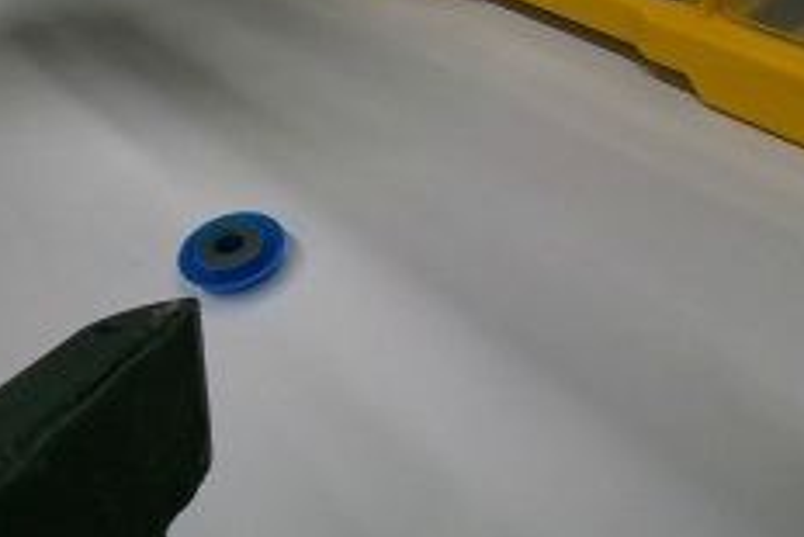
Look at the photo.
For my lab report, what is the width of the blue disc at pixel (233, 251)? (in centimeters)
Width-wise, the blue disc at pixel (233, 251) comes in at 2.9 centimeters.

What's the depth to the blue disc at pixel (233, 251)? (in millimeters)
The blue disc at pixel (233, 251) appears at a camera distance of 215 millimeters.

